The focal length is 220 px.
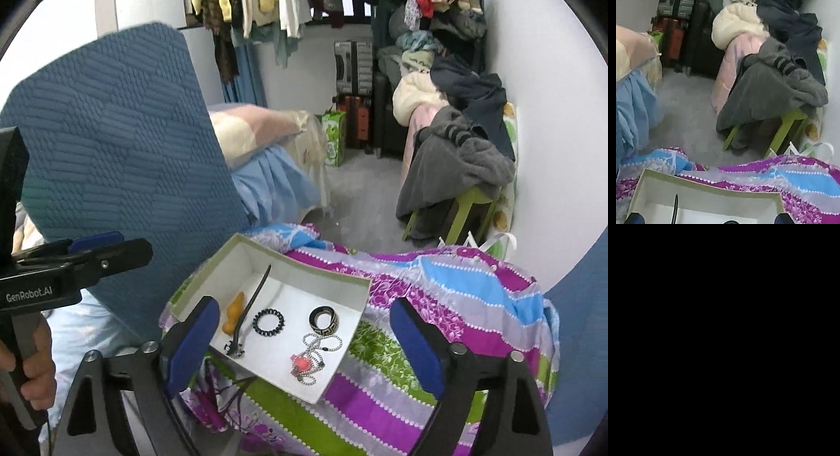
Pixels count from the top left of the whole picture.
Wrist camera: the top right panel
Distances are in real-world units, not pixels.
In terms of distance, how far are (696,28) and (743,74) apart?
28.30 inches

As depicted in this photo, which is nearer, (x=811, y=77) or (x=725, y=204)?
(x=725, y=204)

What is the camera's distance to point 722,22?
1.296 metres

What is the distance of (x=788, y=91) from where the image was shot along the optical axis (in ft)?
2.691

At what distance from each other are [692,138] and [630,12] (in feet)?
5.287

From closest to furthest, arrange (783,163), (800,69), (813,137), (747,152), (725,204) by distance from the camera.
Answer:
(725,204), (783,163), (800,69), (813,137), (747,152)

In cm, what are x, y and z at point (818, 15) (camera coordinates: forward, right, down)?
(125.7, 59.4, -65.9)

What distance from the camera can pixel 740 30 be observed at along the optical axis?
46.67 inches

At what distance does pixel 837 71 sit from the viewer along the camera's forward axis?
1.010m

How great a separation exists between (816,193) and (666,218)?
399 mm

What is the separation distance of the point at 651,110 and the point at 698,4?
1092 millimetres

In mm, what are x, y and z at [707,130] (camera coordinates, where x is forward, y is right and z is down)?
(1280, -121, 106)

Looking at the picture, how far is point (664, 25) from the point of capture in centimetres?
151.7

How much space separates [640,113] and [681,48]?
3.994 feet

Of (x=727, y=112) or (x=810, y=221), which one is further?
(x=727, y=112)

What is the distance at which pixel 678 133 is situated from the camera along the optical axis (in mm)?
1188

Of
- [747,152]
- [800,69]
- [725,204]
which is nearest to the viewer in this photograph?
[725,204]

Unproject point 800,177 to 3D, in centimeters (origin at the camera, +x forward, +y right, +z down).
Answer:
(56.5, 20.4, 17.5)

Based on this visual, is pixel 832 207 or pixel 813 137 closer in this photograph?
pixel 832 207

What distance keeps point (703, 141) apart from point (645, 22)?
61.04 inches

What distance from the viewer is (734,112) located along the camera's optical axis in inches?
41.62

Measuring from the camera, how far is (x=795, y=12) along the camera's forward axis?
1123 mm

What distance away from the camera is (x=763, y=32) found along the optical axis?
1126 millimetres
